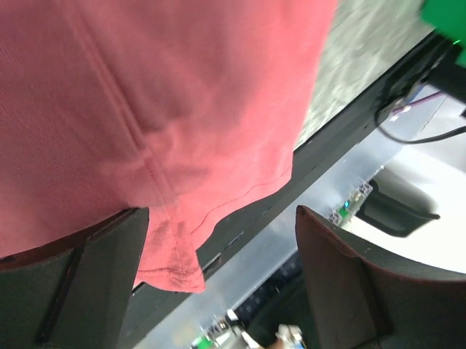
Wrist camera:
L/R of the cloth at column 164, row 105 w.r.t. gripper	left
